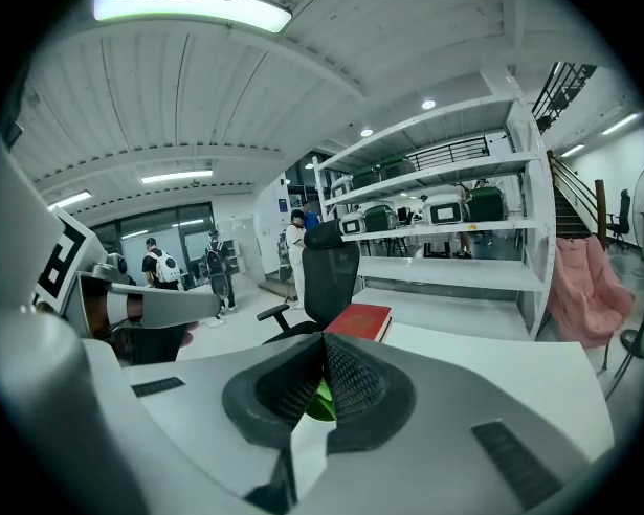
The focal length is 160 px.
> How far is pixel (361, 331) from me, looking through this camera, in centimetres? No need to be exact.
45cm
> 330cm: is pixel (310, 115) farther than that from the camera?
no
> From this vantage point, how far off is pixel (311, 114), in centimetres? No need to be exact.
187cm
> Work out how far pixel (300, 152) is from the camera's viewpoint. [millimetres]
2584mm
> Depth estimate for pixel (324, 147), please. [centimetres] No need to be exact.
582cm
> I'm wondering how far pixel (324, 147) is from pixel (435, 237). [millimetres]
5780mm
